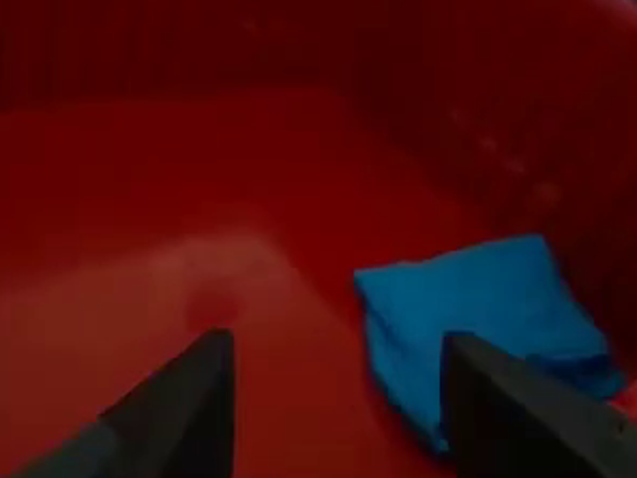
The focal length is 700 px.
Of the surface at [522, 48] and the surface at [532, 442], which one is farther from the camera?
the surface at [522, 48]
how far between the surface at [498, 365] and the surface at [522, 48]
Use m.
0.301 m
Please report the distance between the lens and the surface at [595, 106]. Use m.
0.342 m
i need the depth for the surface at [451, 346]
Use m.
0.103 m
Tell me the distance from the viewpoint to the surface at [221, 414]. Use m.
0.089 m
